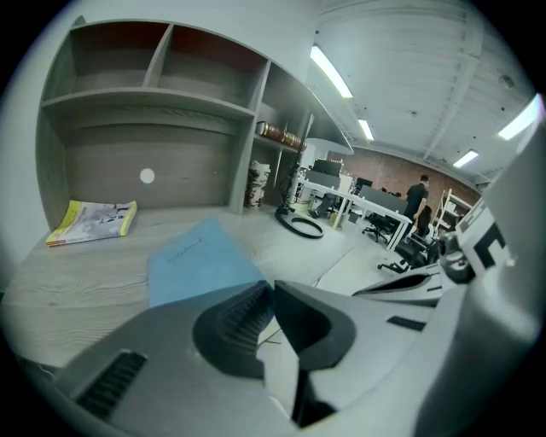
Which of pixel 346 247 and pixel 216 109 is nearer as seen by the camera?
pixel 216 109

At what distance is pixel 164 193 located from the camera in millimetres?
367

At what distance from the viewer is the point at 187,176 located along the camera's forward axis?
39.5 centimetres

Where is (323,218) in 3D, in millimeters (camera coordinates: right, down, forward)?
(1303, -22, 3075)

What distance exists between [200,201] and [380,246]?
313.6cm

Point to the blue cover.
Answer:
(200,259)

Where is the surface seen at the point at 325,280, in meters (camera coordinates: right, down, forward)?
(0.537, 0.612, 1.156)

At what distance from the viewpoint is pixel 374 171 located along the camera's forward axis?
146.36 inches

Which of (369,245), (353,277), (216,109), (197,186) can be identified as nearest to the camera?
(216,109)

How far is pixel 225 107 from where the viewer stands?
27.6 centimetres

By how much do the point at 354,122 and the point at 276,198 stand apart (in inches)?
167.18

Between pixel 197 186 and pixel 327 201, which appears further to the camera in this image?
pixel 327 201

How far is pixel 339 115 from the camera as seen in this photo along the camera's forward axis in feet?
9.11

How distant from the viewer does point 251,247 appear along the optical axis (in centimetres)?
29.4

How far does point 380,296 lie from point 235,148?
0.54 m

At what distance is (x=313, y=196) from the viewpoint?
3314mm

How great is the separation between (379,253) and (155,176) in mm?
2867

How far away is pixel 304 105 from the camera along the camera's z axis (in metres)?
0.44
